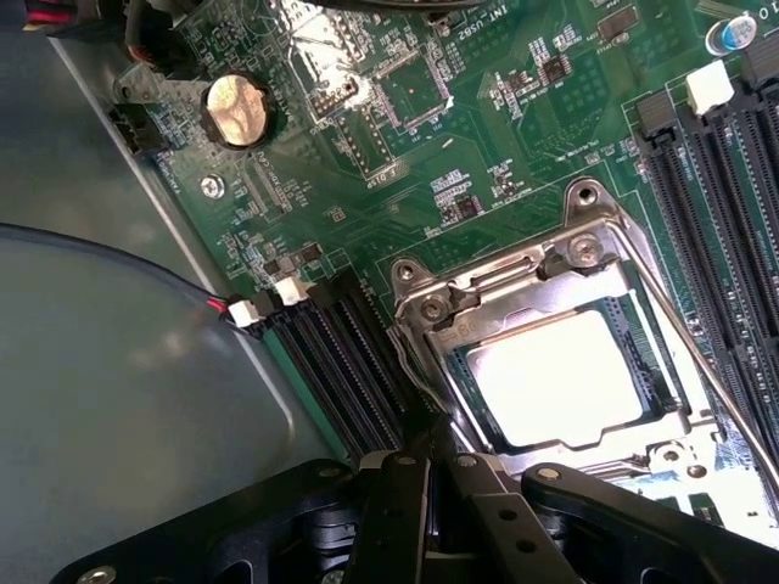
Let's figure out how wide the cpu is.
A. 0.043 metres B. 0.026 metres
A
